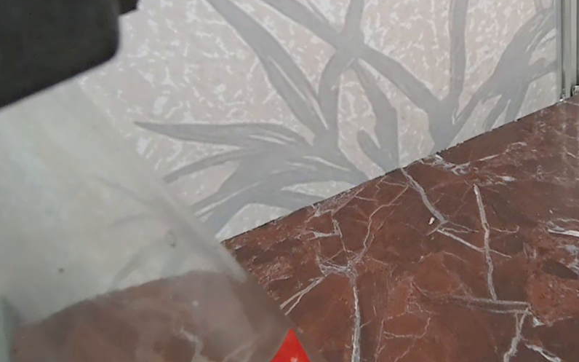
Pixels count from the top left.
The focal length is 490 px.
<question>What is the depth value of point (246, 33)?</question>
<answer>around 50.3 centimeters</answer>
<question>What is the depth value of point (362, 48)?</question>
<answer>around 53.0 centimeters</answer>
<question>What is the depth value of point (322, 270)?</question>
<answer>around 42.7 centimeters</answer>
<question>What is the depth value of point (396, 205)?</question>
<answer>around 46.6 centimeters</answer>
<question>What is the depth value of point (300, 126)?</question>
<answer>around 55.2 centimeters</answer>
